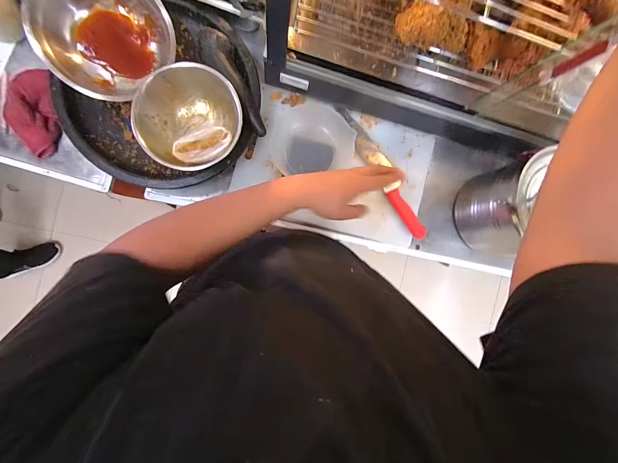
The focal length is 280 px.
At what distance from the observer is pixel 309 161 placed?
24.47 inches

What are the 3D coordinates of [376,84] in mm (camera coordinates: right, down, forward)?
(140, -304, 577)

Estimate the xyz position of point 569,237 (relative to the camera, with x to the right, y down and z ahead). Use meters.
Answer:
(0.217, 0.005, 0.234)

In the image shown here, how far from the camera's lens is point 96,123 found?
53.8cm

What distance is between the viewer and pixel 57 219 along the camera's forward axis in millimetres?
1271

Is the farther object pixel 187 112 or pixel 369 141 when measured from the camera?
pixel 369 141

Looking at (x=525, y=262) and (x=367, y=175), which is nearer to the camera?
(x=525, y=262)

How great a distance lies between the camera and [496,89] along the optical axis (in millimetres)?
510

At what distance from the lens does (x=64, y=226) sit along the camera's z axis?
1.306m

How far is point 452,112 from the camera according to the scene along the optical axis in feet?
1.900

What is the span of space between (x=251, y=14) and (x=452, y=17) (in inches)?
14.01

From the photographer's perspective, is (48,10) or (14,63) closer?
(48,10)

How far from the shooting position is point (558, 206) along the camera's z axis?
0.245 metres

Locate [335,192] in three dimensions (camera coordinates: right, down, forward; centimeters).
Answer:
(4.0, -5.7, 41.6)

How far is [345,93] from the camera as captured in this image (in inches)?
25.61

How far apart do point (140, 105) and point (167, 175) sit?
0.425 feet

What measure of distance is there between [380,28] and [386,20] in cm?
1.7

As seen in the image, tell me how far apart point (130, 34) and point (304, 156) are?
0.414 metres

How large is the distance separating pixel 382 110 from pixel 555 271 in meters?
0.551

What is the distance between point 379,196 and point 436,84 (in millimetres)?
246

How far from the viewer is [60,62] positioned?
48.9 cm

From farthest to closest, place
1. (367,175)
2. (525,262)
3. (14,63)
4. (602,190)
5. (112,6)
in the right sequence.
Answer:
1. (14,63)
2. (112,6)
3. (367,175)
4. (525,262)
5. (602,190)

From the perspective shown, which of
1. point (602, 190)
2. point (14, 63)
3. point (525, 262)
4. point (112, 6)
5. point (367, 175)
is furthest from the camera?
point (14, 63)
